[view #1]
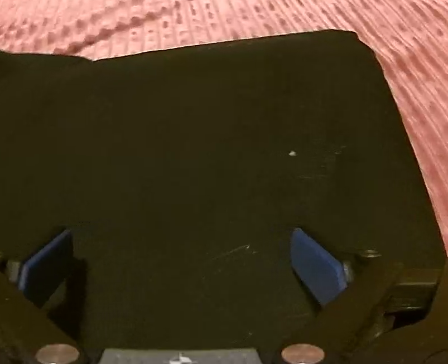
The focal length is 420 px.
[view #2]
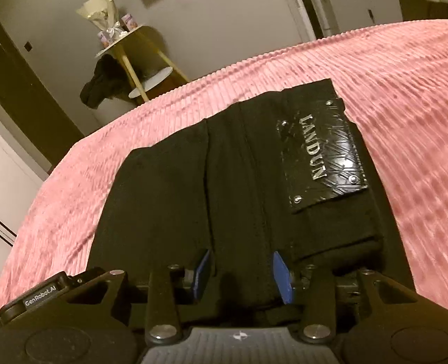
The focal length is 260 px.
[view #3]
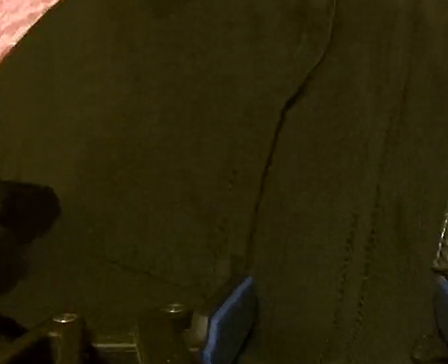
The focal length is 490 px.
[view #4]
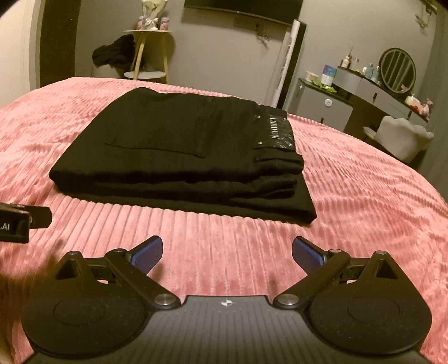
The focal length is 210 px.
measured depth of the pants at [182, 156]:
25.4 centimetres
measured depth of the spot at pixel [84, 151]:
22.9 centimetres
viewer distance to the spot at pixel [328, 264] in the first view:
10.8 centimetres
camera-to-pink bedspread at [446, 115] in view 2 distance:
20.9 centimetres
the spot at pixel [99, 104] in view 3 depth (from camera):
23.3 centimetres
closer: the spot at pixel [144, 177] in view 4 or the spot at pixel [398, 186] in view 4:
the spot at pixel [144, 177] in view 4
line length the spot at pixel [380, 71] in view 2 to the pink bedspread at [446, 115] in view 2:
13.6 centimetres
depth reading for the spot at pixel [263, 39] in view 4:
134.2 centimetres
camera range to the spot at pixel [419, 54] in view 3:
18.7 centimetres
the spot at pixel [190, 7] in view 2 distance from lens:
144.6 centimetres
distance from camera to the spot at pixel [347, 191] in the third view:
16.3 centimetres
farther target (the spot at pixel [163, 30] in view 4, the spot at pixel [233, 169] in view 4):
the spot at pixel [163, 30] in view 4
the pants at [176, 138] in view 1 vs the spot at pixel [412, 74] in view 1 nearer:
the pants at [176, 138] in view 1
